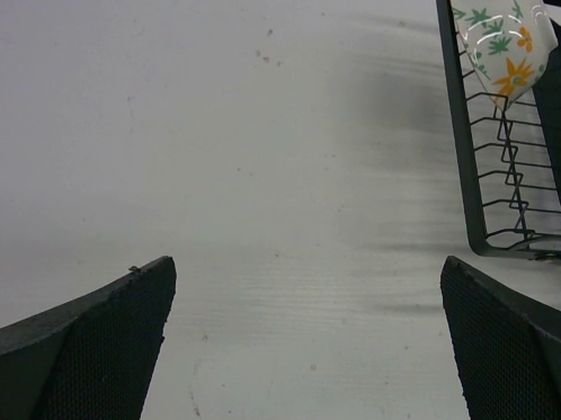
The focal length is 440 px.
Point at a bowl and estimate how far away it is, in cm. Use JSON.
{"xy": [504, 25], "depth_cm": 32.8}
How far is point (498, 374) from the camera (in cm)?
10.1
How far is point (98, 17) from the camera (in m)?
0.435
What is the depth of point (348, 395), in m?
0.368
